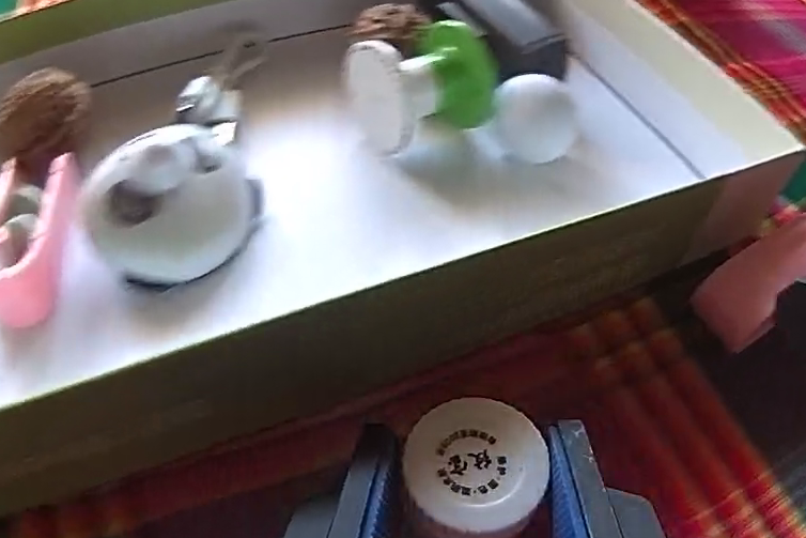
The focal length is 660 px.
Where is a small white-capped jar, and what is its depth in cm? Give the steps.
Location: (473, 478)
Opposite edges: (408, 498), (546, 446)
Apparent size = √((546 - 408)² + (498 - 446)²) = 147 px
Actual size ≈ 2.7 cm
Depth = focal length · actual size / apparent size = 660 · 2.7 / 147 = 12.1 cm
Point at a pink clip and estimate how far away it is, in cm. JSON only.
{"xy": [39, 246], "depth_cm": 12.7}
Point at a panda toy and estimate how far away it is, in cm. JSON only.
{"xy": [171, 205], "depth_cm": 14.2}
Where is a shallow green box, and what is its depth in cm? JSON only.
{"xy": [299, 328], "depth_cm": 10.9}
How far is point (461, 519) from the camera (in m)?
0.106
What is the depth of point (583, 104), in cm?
21.8
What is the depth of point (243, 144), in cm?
18.2
